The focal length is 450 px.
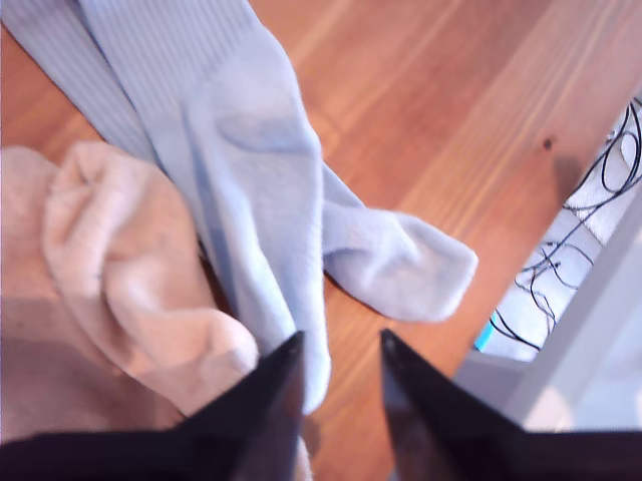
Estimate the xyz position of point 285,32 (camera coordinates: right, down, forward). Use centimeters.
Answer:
(-2.1, -10.4, 22.1)

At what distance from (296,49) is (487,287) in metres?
0.166

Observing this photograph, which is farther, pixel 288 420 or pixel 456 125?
pixel 456 125

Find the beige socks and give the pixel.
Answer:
[111,272]

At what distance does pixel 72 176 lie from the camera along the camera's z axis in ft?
0.610

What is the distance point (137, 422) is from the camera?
19.6cm

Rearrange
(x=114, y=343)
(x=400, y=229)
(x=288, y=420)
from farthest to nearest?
1. (x=400, y=229)
2. (x=114, y=343)
3. (x=288, y=420)

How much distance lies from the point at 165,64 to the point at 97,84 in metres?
0.029

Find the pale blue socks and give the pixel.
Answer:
(252, 150)

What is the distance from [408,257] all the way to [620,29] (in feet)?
0.773

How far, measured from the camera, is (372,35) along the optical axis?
0.237 metres

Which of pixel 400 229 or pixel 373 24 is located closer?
pixel 400 229

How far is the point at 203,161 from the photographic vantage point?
0.183m

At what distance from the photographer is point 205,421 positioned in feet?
0.274

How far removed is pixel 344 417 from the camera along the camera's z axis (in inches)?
9.12

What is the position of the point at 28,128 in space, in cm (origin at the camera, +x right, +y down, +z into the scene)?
(-12.1, -4.8, 18.5)

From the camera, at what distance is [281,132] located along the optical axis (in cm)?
17.1

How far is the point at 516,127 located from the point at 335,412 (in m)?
0.192

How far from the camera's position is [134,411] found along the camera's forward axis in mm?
196
